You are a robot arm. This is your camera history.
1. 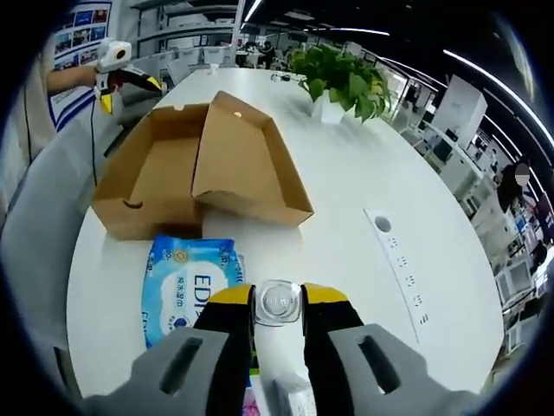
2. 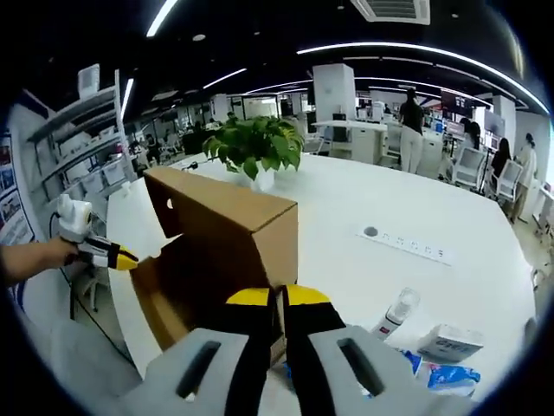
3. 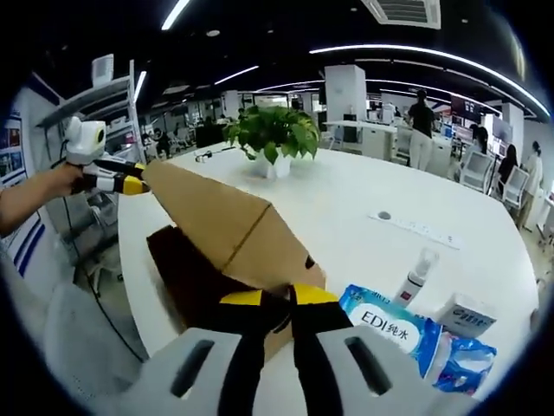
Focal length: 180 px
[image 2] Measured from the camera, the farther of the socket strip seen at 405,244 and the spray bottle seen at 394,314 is the socket strip.
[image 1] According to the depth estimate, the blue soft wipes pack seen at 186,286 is 16 centimeters from the camera.
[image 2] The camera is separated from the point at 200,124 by 565 centimeters.
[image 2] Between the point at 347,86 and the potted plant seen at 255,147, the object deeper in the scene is the point at 347,86.
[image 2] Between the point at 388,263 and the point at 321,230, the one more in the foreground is the point at 388,263.
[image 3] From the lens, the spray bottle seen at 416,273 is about 17 centimeters away.
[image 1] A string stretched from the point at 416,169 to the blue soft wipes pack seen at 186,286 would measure 77 centimeters.
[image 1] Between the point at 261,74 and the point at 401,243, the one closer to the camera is the point at 401,243.
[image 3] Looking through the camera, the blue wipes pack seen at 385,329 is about 16 centimeters away.
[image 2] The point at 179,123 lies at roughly 520 centimeters from the camera.
